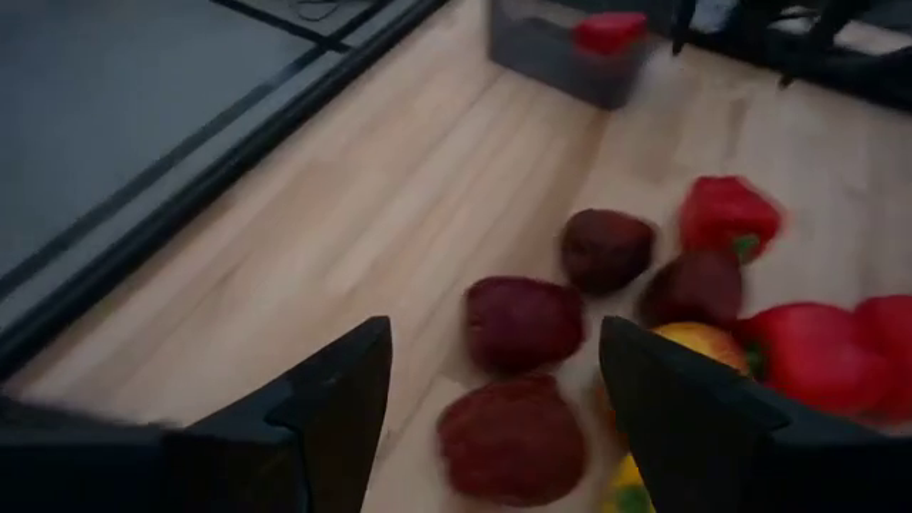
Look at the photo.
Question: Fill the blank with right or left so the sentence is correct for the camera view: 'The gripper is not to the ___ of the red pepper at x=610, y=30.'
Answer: right

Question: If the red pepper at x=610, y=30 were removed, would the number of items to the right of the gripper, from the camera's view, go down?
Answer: yes

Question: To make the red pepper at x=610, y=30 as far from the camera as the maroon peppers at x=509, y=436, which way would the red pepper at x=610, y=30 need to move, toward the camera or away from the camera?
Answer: toward the camera

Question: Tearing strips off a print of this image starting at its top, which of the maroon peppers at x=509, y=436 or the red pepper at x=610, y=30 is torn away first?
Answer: the red pepper

